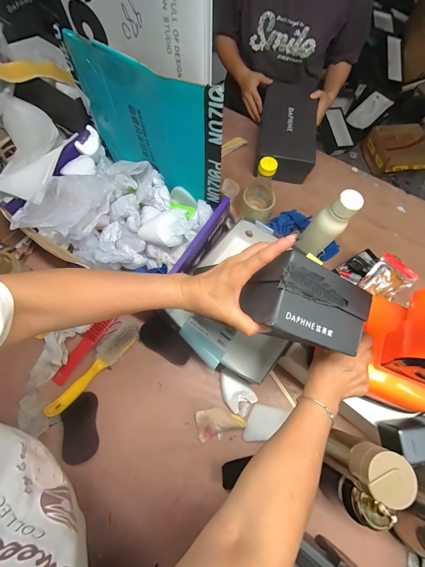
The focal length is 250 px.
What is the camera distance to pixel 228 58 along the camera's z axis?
0.797 metres

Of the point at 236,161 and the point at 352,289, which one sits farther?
the point at 236,161

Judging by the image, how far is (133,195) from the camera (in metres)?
0.598

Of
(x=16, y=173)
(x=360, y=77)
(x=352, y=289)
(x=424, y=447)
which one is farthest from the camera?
(x=360, y=77)

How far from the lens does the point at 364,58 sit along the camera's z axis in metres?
1.633

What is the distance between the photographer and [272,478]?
0.918 feet

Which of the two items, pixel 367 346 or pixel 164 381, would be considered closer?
pixel 367 346

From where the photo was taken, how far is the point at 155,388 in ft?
1.872

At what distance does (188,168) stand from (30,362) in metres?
0.566

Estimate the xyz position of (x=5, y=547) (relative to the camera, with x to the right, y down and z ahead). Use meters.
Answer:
(-0.164, 0.209, 0.201)

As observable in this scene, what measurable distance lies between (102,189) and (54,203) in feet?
0.338

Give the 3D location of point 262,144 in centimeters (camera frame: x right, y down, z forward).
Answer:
(16.7, -46.5, 84.9)

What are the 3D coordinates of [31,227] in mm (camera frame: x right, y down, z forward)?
(-361, -113, 508)

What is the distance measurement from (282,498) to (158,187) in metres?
0.593

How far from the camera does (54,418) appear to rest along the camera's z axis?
0.529 metres

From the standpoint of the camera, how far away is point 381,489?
326 millimetres

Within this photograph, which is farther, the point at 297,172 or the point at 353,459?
the point at 297,172

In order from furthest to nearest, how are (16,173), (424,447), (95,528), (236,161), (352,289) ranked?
(236,161) → (16,173) → (95,528) → (424,447) → (352,289)

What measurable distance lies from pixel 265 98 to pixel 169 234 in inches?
23.68

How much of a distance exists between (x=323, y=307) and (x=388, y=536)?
1.810ft

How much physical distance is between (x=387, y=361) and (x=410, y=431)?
0.393 ft

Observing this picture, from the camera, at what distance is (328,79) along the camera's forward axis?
2.772 ft

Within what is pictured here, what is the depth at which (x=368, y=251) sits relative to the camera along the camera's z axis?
26.20 inches
